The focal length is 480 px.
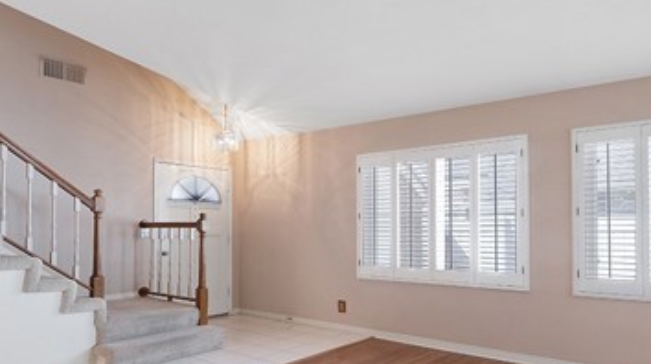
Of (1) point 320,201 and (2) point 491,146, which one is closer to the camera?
(2) point 491,146

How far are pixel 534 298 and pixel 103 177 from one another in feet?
15.5

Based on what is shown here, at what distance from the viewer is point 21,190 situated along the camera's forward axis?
4.76 meters

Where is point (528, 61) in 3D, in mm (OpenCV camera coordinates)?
(1611, -940, 3888)

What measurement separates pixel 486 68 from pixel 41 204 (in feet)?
14.8

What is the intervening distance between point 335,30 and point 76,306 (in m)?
3.10

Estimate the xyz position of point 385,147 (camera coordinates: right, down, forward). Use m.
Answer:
(0.67, -0.37, 5.47)

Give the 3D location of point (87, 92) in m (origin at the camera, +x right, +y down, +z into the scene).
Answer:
(-2.65, -0.97, 5.39)

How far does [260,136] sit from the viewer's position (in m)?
6.63

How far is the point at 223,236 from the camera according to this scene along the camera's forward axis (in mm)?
6588

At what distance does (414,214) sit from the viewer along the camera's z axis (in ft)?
16.9

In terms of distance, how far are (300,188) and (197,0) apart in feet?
9.54

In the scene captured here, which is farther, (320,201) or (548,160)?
(320,201)

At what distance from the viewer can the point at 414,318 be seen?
5047mm

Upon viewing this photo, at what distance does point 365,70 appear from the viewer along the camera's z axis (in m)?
4.40

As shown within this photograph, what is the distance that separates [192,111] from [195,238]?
1.68 meters

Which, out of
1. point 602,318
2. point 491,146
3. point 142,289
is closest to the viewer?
point 602,318

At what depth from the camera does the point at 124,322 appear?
13.7ft

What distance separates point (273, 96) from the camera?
17.3ft

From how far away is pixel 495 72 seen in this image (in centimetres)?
414

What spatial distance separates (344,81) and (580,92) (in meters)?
2.08

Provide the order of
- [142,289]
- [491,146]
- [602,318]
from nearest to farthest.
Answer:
[602,318] < [491,146] < [142,289]

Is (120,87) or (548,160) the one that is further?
(120,87)
